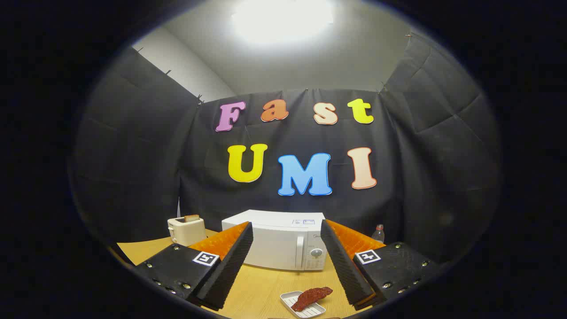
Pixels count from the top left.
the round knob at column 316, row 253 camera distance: 38.7 centimeters
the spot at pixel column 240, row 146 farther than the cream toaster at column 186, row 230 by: 50.9 centimeters
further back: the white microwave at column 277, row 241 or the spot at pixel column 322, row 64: the spot at pixel column 322, row 64
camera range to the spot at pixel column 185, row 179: 94.9 centimeters
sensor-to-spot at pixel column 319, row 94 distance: 107.7 centimeters
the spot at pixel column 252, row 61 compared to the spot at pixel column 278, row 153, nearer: the spot at pixel column 278, row 153
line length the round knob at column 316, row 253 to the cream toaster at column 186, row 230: 59.2 centimeters
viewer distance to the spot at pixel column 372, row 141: 85.1 centimeters
